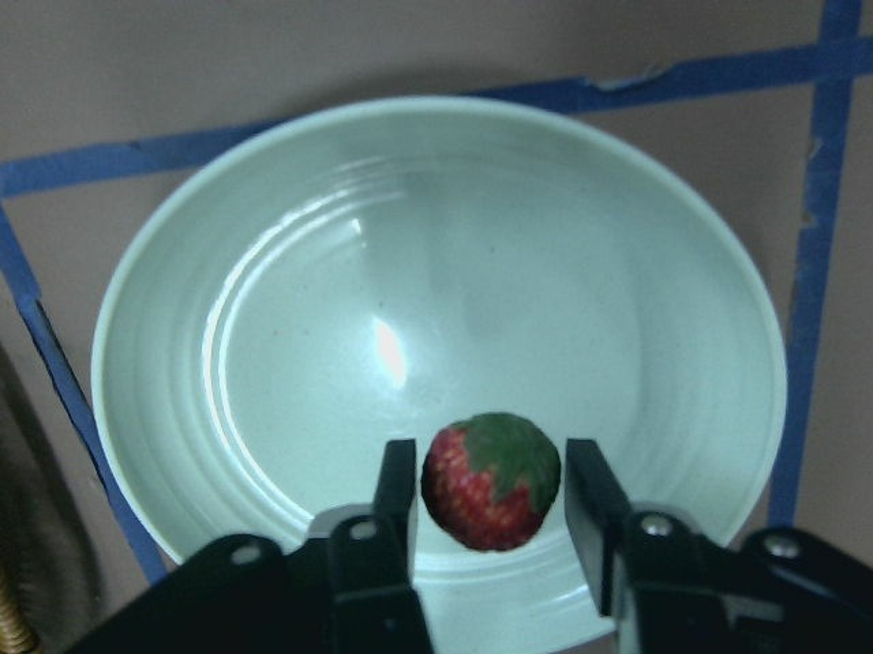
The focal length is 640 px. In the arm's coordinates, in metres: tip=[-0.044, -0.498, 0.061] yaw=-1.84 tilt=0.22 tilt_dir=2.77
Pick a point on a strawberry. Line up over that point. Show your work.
Strawberry: pixel (493, 469)
Where the gripper would land: (493, 479)
Offset right in the image ≈ -0.001 m
Offset up in the image ≈ 0.011 m
Image right, in the arm's axes = (cos(yaw), sin(yaw)) = (cos(-1.84), sin(-1.84)) = (-0.266, -0.964)
Image up, in the arm's axes = (-sin(yaw), cos(yaw)) = (0.964, -0.266)
Move = offset right × image right + offset up × image up = -0.001 × (-0.266, -0.964) + 0.011 × (0.964, -0.266) = (0.011, -0.002) m
Target = tip + move = (-0.044, -0.498) + (0.011, -0.002) = (-0.033, -0.500) m
Length of the move = √(0.011² + (-0.002)²) = 0.011 m
Lined up before moving (within 0.02 m)? 0.011 < 0.02, so yes
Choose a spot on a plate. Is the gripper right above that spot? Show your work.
Plate: pixel (401, 266)
Where the gripper would land: (493, 479)
Offset right in the image ≈ -0.025 m
Offset up in the image ≈ 0.040 m
Image right, in the arm's axes = (cos(yaw), sin(yaw)) = (cos(-1.84), sin(-1.84)) = (-0.266, -0.964)
Image up, in the arm's axes = (-sin(yaw), cos(yaw)) = (0.964, -0.266)
Move = offset right × image right + offset up × image up = -0.025 × (-0.266, -0.964) + 0.040 × (0.964, -0.266) = (0.045, 0.013) m
Target = tip + move = (-0.044, -0.498) + (0.045, 0.013) = (0.001, -0.485) m
Length of the move = √(0.045² + 0.013²) = 0.047 m
Lined up (within 0.02 m)? 0.047 ≥ 0.02, so no
